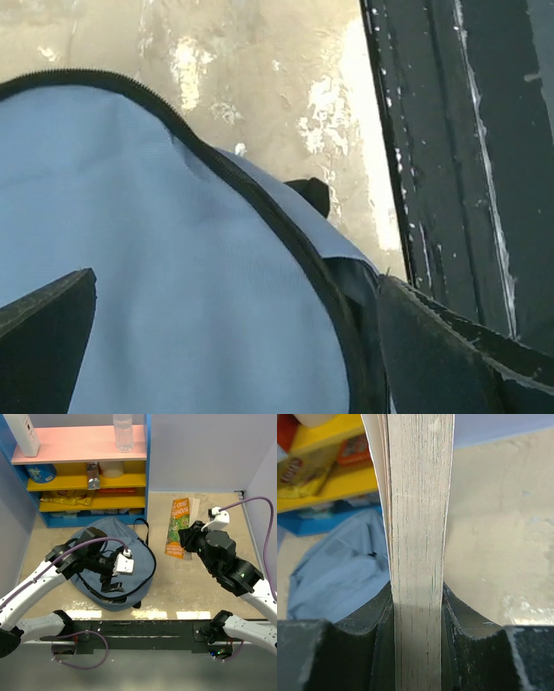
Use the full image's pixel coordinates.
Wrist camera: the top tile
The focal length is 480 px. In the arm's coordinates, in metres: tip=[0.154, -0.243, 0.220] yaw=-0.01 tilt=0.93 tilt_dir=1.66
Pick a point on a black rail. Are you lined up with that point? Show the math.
Black rail: pixel (461, 91)
Spot straight below the gripper: (264, 269)
Gap right in the picture ≈ 0.134 m
Gap up in the picture ≈ 0.126 m
Picture right, in the arm's axes = (cos(yaw), sin(yaw)) = (cos(-0.01), sin(-0.01)) = (1.000, -0.010)
Picture up, in the arm's axes = (-sin(yaw), cos(yaw)) = (0.010, 1.000)
Move = gap right × picture right + gap up × picture up = 0.134 × (1.000, -0.010) + 0.126 × (0.010, 1.000) = (0.135, 0.125) m
New position = tip + move = (0.154, -0.243) + (0.135, 0.125) = (0.289, -0.118) m
Length of the move = √(0.135² + 0.125²) = 0.184 m
Lined up (within 0.02 m)? 0.184 ≥ 0.02, so no
